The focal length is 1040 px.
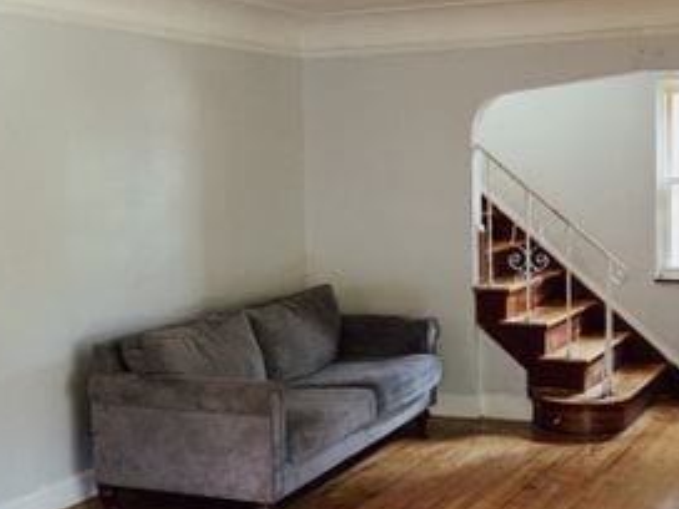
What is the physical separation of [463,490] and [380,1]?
2.59 metres

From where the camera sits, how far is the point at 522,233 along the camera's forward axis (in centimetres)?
713

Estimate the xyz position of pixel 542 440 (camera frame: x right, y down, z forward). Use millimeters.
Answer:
(1130, 1031, 5725)

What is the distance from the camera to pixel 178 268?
18.0 ft

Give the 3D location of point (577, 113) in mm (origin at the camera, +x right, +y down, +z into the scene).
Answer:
(1632, -964, 7022)

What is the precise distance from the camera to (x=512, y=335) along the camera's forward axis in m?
6.05

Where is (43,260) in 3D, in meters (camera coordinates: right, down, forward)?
(-1.29, 0.03, 4.65)

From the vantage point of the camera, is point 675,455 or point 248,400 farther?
point 675,455

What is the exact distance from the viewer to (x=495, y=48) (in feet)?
19.5

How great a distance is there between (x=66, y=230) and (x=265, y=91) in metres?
1.82

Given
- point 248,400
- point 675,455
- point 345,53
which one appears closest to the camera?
point 248,400

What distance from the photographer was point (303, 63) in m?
6.48

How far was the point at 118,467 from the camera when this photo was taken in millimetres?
4651

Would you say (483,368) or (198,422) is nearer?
(198,422)

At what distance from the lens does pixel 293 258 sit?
21.3ft

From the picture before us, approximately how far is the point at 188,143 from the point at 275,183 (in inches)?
34.7

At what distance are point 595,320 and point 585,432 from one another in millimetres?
1400

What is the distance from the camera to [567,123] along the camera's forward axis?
23.2 ft

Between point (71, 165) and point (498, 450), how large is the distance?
8.64ft

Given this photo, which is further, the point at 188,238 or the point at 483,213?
the point at 483,213

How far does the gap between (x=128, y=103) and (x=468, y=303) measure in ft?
7.61

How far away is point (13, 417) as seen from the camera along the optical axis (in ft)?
14.9

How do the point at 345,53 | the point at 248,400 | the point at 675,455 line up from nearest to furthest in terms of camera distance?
the point at 248,400, the point at 675,455, the point at 345,53
